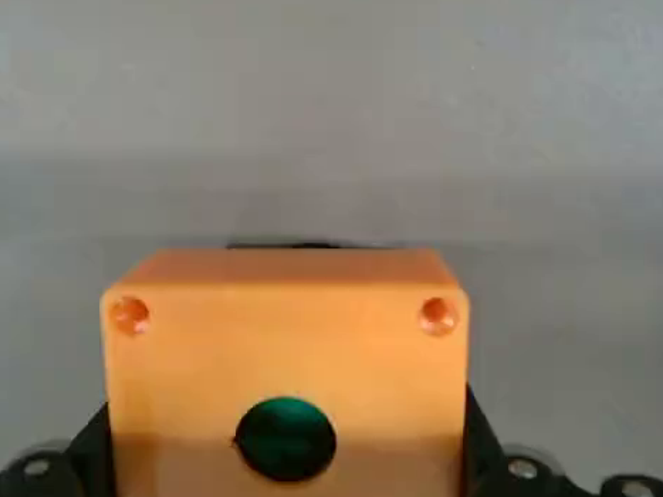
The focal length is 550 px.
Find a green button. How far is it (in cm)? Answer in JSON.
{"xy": [284, 439], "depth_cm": 12.1}
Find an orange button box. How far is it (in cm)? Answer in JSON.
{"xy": [192, 367], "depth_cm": 11.8}
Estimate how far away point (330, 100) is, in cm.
19.6
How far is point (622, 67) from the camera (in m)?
0.194
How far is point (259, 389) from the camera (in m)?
0.119
